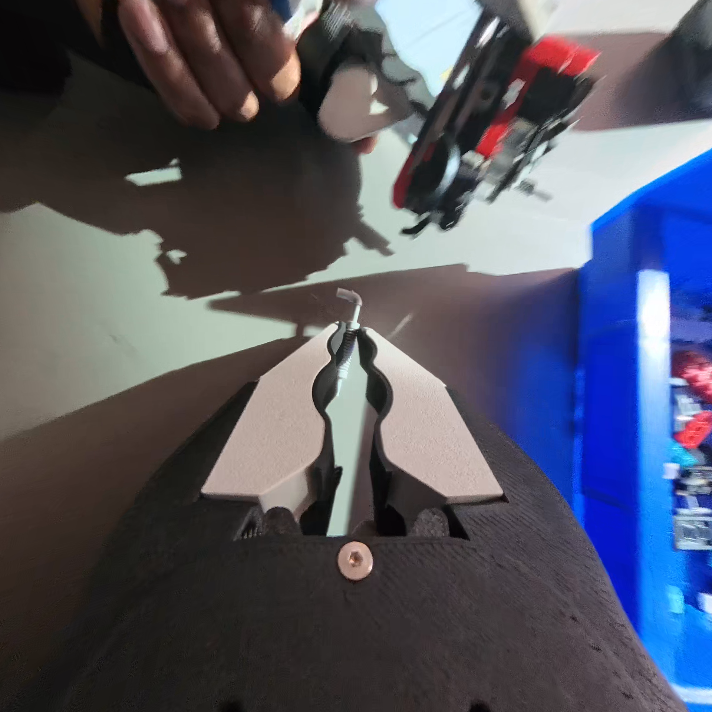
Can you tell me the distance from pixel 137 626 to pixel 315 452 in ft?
0.13

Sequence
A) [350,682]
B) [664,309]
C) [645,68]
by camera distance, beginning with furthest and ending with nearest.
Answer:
[645,68], [664,309], [350,682]

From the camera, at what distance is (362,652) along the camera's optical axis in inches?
1.63

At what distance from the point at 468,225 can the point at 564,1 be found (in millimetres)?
203

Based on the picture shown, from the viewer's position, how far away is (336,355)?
5.24 inches

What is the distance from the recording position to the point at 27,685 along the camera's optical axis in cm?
12.5

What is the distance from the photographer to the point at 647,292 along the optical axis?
0.13 metres

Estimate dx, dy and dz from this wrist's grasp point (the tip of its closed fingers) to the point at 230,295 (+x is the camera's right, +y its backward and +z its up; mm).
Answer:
(-67, -9, 18)

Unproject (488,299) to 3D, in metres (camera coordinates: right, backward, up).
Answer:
(0.079, -0.179, 0.034)

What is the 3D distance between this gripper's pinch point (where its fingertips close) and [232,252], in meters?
0.08

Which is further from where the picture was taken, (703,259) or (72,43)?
(703,259)

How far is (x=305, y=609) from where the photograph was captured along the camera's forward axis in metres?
0.04

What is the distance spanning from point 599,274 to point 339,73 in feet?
0.55

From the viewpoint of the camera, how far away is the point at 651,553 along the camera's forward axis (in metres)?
0.11

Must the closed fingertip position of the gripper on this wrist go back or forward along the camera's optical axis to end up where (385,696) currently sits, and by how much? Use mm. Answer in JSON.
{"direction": "back", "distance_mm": 115}

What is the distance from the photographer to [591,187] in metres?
0.20

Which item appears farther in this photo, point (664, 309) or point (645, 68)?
point (645, 68)

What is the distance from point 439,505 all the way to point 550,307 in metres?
0.17

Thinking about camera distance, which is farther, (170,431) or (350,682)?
(170,431)

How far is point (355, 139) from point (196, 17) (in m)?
0.08

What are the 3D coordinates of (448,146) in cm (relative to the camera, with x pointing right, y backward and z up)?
(3.7, -11.9, 8.3)

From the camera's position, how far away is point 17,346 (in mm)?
145

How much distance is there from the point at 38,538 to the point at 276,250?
0.17m

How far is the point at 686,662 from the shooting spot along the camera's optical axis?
0.12 metres

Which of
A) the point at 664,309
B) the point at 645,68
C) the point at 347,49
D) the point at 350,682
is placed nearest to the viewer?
the point at 350,682

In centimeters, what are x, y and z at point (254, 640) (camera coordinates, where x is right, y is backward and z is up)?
(-1.4, -4.2, -4.0)

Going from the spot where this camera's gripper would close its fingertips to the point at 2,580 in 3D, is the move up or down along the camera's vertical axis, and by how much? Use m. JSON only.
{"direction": "down", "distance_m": 0.113}
